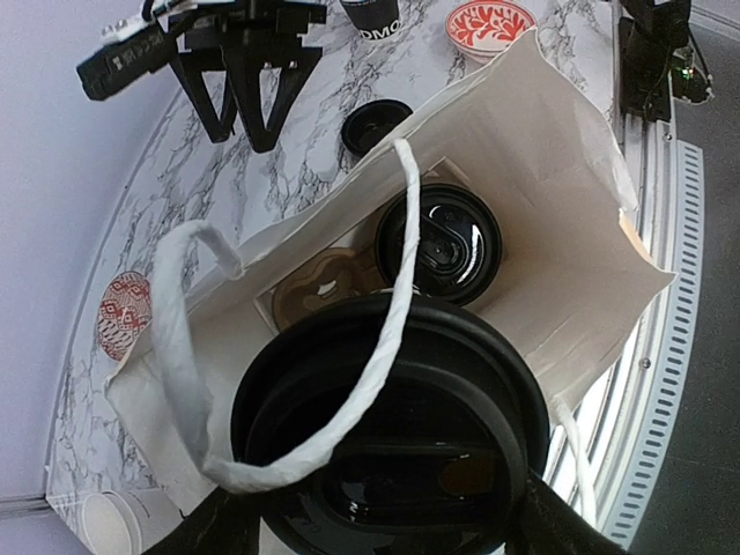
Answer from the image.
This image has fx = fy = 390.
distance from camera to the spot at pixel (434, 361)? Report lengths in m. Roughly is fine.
0.08 metres.
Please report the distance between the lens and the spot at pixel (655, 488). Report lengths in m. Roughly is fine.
0.28 metres.
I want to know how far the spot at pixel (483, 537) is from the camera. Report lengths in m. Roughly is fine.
0.08 metres.
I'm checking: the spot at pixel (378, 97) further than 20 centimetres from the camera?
Yep.
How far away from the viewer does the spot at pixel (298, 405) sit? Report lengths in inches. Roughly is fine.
3 inches.
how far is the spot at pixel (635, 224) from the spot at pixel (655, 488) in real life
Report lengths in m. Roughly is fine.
0.28 metres.
